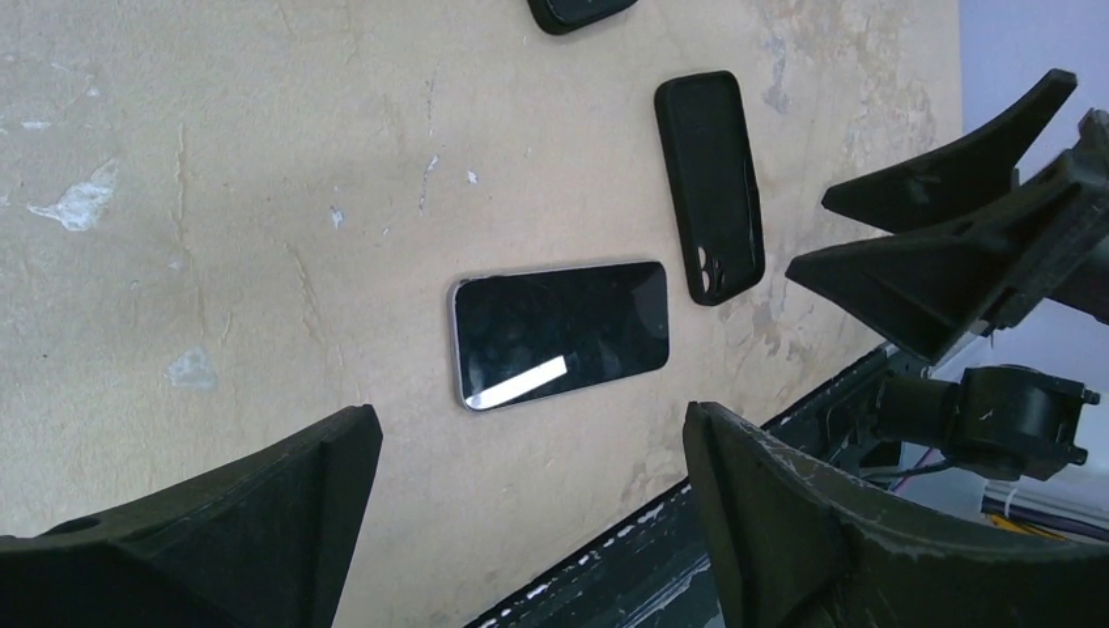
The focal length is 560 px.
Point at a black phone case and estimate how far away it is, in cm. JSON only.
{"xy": [699, 104], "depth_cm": 37.2}
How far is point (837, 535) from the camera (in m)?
0.073
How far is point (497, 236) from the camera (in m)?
0.296
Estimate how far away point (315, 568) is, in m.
0.111
